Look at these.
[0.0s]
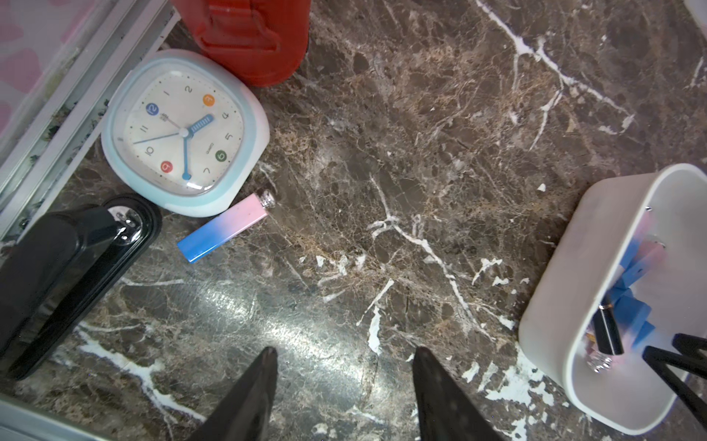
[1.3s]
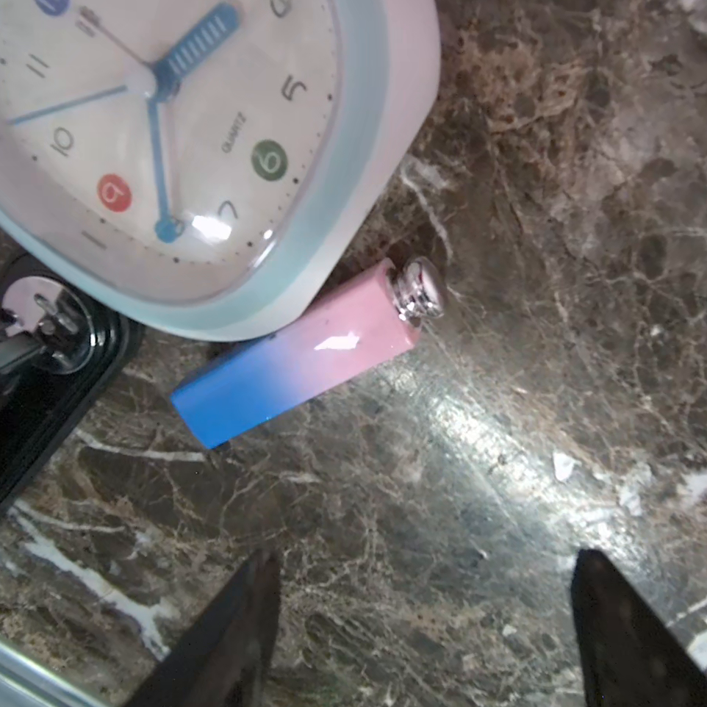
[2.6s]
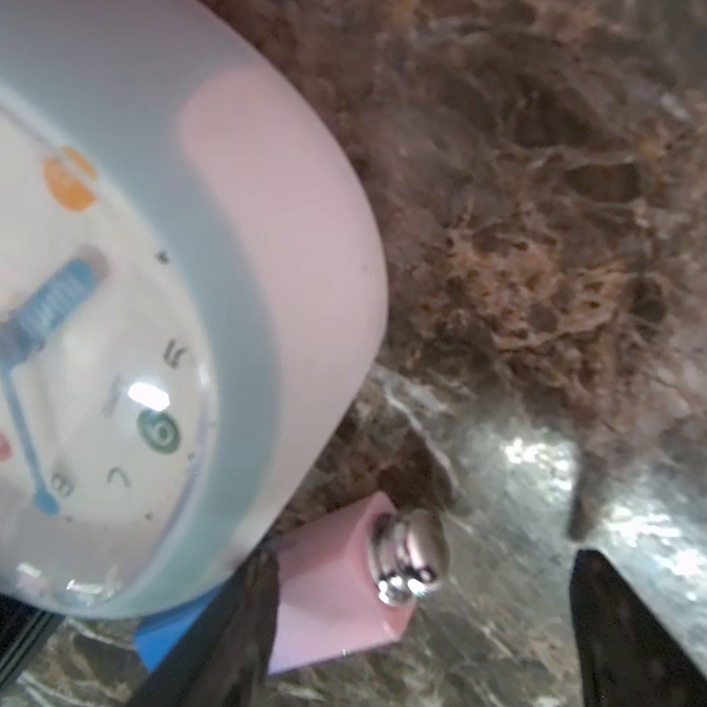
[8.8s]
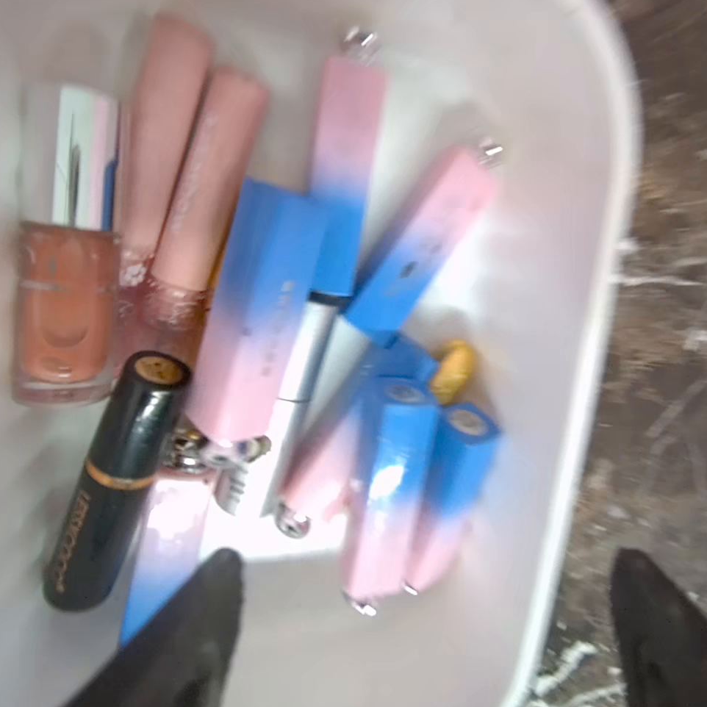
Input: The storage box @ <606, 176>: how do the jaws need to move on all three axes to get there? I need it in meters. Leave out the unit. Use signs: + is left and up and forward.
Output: -0.050, 0.053, 0.076
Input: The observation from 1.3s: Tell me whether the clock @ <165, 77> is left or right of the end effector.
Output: left
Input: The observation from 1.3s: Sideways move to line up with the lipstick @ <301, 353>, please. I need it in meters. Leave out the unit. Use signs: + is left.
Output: 0.032
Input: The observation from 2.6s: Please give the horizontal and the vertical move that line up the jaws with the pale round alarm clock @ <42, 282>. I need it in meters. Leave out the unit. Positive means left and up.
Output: 0.053, 0.059
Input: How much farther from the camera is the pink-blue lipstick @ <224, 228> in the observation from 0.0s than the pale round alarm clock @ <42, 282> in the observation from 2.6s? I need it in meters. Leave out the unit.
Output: 0.127
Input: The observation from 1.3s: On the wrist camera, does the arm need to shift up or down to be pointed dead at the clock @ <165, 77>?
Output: up
